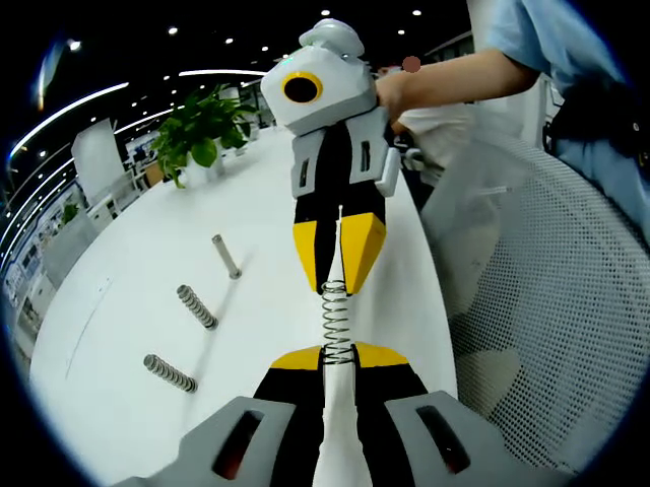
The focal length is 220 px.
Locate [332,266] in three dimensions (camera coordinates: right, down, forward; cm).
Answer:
(-0.2, 2.2, 24.5)

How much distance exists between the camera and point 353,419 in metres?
0.119

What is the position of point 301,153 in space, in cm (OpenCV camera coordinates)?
(-2.7, -7.8, 16.7)

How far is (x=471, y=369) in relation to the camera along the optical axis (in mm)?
164

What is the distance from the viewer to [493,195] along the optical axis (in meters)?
0.188

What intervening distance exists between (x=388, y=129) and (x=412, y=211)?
200 millimetres

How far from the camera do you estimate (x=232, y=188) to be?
1.630 feet

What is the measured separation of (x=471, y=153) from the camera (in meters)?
0.217

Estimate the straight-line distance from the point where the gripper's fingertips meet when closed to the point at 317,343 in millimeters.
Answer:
65

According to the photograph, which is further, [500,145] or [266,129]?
[266,129]

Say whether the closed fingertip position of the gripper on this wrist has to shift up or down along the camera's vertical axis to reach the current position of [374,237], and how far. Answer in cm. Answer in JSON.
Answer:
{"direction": "up", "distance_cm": 6.4}

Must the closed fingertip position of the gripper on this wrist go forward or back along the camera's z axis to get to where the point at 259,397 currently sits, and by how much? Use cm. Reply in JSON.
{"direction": "back", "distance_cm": 5.6}

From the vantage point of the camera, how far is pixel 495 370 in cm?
13.9

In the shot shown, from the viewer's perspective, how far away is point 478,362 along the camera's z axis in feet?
0.526

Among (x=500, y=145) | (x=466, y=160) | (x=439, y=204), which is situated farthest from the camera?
(x=439, y=204)

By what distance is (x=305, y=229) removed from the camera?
0.147 m

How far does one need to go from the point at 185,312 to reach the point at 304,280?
0.155 metres

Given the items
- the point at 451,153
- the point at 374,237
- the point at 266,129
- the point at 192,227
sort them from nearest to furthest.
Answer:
the point at 374,237, the point at 192,227, the point at 451,153, the point at 266,129

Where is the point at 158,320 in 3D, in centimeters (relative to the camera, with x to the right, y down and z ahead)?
(-22.5, 9.4, 19.7)

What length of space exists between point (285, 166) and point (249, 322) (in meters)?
0.474

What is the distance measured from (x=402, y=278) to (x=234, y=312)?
18.3 centimetres

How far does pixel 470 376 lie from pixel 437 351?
0.074 meters

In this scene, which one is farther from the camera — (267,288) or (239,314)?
(267,288)

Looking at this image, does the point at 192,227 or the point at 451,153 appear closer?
the point at 192,227

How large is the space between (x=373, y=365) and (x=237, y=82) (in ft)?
22.345

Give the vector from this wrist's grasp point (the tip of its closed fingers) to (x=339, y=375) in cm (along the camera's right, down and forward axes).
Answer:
(0.1, 4.3, 3.3)

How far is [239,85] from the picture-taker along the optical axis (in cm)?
435.5
